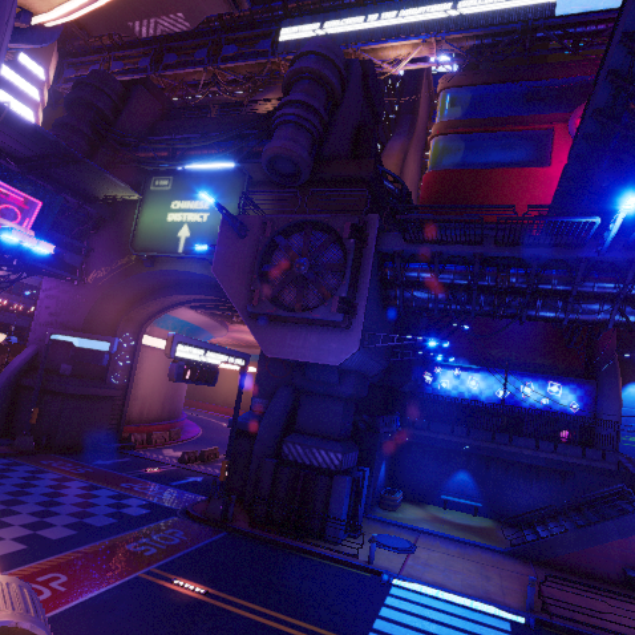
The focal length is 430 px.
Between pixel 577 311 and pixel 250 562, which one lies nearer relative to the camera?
pixel 250 562

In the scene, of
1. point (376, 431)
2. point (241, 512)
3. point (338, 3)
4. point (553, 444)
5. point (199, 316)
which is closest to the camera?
point (241, 512)

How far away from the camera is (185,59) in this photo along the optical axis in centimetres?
5105

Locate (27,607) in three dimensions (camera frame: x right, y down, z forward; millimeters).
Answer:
(-1439, 1446, 2069)

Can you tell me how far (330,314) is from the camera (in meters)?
15.8

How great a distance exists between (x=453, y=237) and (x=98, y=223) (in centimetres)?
2401

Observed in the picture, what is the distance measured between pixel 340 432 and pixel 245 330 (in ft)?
107

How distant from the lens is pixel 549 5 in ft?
121

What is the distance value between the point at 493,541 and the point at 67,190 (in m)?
30.6

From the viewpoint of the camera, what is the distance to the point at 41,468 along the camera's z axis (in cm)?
2239

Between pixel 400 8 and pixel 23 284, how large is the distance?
158ft

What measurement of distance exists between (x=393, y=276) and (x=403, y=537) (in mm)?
12092

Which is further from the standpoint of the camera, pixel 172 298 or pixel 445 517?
pixel 172 298

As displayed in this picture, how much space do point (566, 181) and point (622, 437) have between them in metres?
24.7

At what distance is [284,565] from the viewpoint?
14666 mm

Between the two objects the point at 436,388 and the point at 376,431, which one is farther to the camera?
the point at 436,388

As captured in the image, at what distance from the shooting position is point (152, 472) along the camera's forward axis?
25.1 meters

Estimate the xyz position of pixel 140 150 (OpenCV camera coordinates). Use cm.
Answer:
(-1209, -1130, 3026)

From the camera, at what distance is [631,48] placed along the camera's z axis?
1350 centimetres

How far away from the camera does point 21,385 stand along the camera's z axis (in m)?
28.4

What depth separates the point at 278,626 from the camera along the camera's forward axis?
35.4ft

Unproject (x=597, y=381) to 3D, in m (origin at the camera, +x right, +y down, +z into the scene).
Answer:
(20.35, 4.74, 30.05)

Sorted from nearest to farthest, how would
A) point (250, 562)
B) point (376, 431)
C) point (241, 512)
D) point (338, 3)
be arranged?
point (250, 562) < point (241, 512) < point (376, 431) < point (338, 3)
